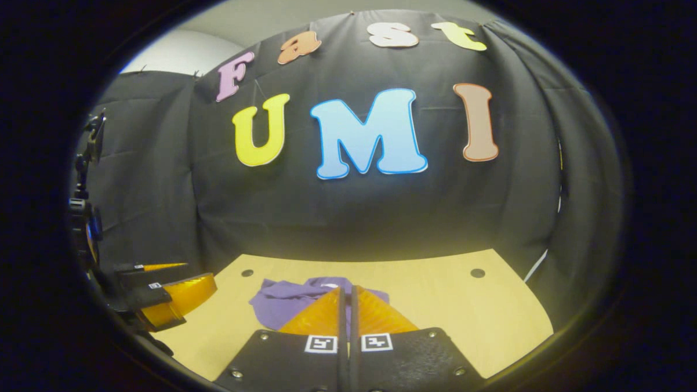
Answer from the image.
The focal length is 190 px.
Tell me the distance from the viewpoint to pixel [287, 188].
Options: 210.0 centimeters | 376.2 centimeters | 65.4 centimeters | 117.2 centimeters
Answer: 65.4 centimeters
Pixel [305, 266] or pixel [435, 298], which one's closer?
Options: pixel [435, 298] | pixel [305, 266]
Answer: pixel [435, 298]
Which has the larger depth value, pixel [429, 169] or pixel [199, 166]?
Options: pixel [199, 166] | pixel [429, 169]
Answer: pixel [199, 166]
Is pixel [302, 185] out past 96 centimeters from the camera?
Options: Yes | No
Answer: No
